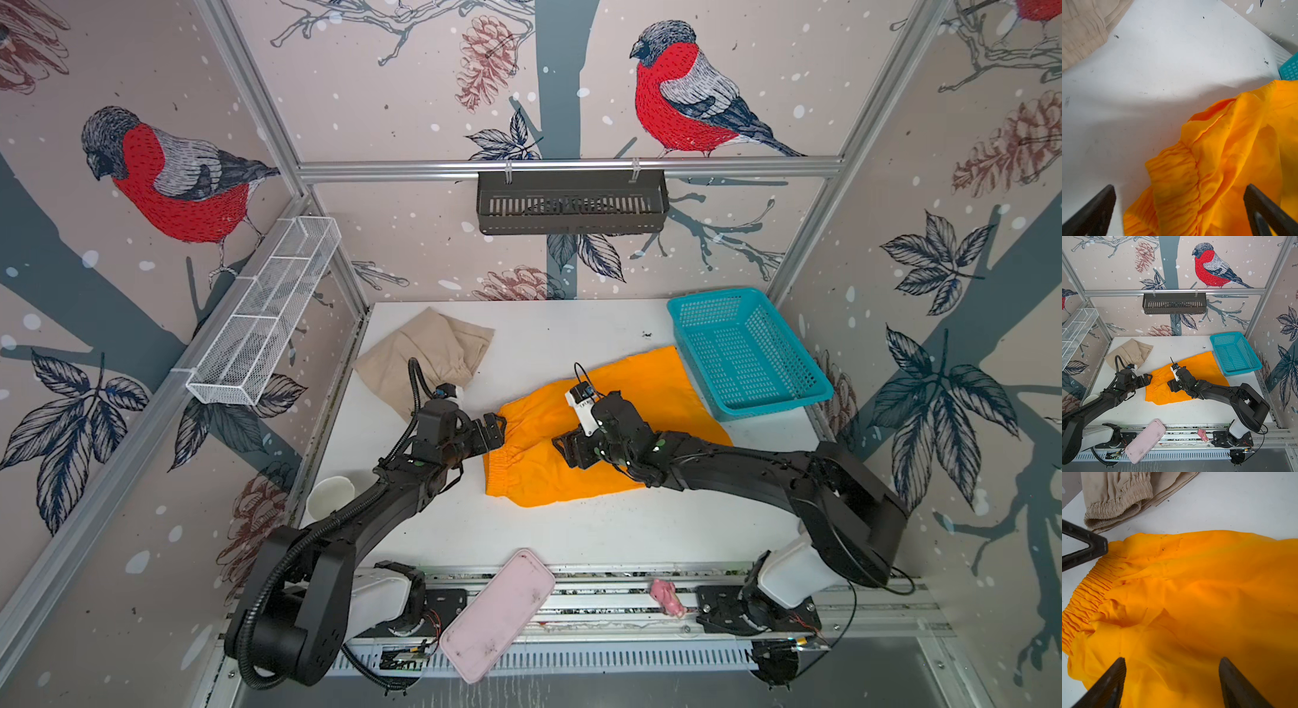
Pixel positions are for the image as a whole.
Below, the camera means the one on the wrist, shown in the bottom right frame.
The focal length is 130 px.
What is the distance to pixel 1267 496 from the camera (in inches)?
10.00

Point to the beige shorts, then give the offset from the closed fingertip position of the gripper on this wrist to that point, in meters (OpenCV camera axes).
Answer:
[1117,498], offset (-0.132, -0.237, 0.186)

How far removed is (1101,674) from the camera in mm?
154

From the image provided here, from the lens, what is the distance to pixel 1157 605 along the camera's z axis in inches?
7.22

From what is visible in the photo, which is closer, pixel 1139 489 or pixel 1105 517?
pixel 1139 489

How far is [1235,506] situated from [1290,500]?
89mm

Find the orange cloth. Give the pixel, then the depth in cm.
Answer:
(1209, 594), 17.9 cm

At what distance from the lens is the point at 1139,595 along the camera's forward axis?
7.41 inches

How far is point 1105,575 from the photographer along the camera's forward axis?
199mm

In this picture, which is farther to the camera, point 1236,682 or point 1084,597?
point 1084,597

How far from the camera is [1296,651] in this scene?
0.150 metres

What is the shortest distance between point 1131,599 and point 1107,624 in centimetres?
4.3

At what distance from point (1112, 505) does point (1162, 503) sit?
0.111 m

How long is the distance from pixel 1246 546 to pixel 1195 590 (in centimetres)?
8.1

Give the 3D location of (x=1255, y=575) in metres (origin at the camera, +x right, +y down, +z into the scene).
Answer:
(0.096, -0.018, 0.174)

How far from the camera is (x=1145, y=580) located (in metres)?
0.198

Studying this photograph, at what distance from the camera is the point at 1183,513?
279mm

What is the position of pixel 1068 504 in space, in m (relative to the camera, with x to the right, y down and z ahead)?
(-0.349, -0.250, 0.391)

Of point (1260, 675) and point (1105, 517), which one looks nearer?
point (1260, 675)
